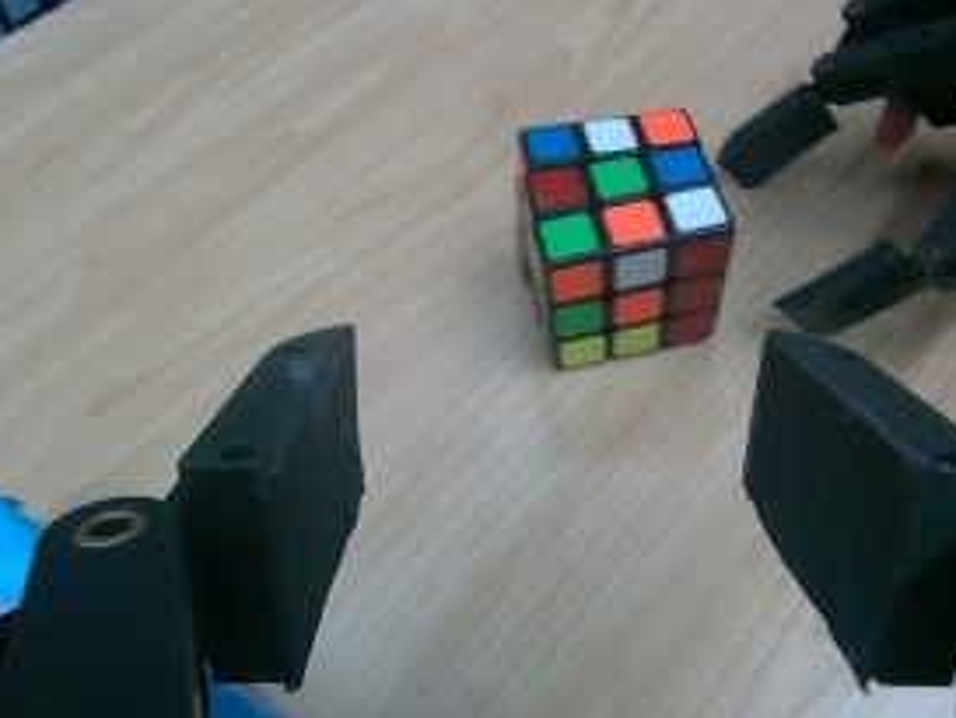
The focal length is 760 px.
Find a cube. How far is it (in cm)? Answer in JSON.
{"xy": [628, 222], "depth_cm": 21.8}
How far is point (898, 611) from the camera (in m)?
0.074
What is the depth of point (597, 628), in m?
0.213
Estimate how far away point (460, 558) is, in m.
0.228
